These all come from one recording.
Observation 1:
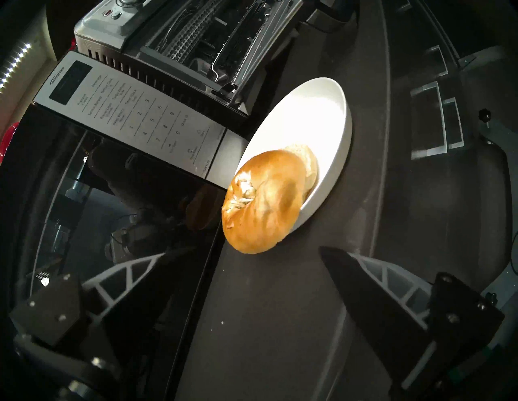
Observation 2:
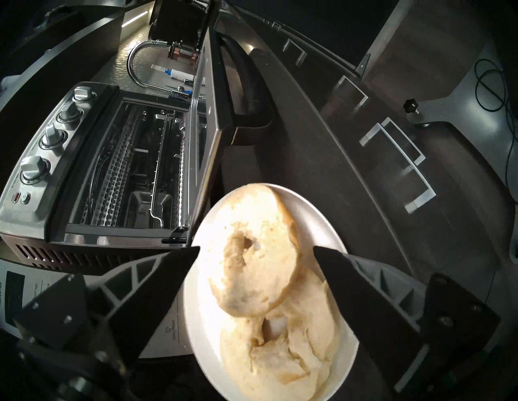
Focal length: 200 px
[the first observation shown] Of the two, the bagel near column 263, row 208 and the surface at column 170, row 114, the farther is the surface at column 170, row 114.
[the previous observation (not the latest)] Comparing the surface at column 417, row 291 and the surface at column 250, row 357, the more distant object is the surface at column 250, row 357.
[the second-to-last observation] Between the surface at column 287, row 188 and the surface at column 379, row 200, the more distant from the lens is the surface at column 287, row 188.
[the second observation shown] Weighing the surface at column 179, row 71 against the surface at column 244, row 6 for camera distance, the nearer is the surface at column 244, row 6.
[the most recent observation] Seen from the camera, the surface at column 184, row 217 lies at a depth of 27.9 centimeters.
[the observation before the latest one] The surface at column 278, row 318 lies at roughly 14.0 centimeters from the camera.
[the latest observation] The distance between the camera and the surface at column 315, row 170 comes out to 15.5 centimeters.
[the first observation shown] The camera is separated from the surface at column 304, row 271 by 13.8 centimeters.
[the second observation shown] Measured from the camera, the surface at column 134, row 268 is 7.6 centimeters away.
